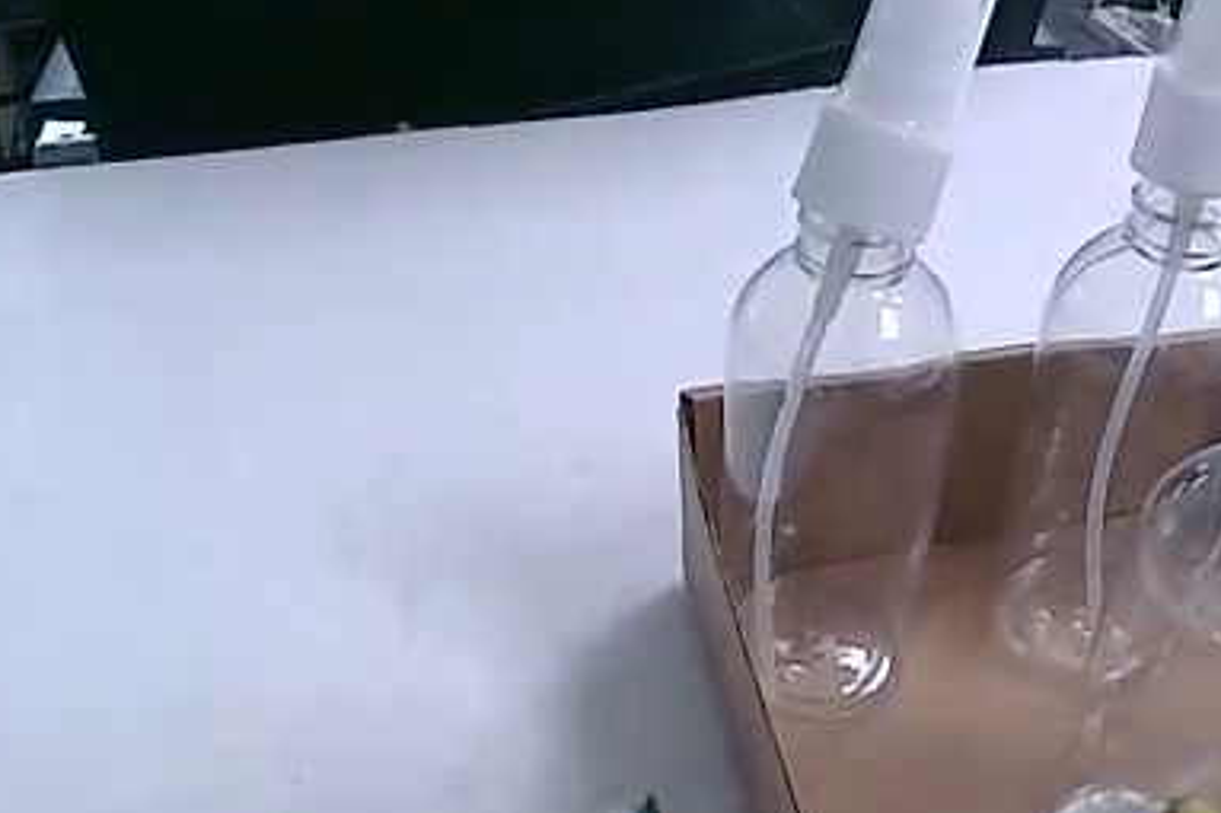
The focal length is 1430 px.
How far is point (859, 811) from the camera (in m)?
0.295
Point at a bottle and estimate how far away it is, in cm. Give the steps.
Location: (843, 339)
Endpoints: (733, 315), (955, 337)
Span in pixels = √((955 − 733)² + (337 − 315)²) = 223 px
Real span ≈ 4.0 cm
Distance = focal length × real span ÷ span in pixels = 1430 × 4.0 ÷ 223 = 25.7 cm
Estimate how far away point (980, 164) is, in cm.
49.4
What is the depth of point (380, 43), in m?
0.649
